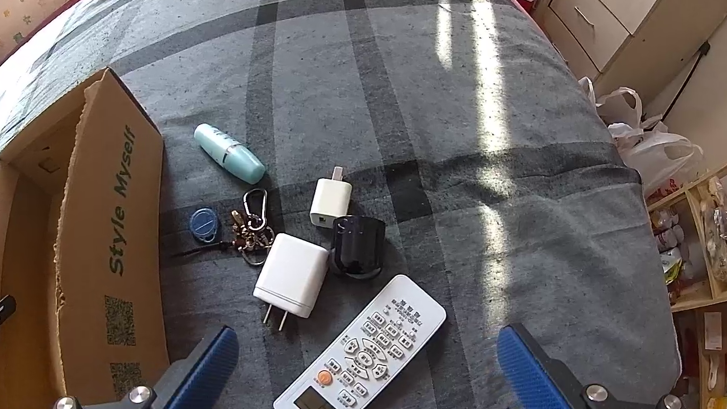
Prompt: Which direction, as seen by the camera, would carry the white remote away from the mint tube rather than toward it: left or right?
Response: right

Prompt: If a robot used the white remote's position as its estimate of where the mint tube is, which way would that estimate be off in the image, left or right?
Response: right

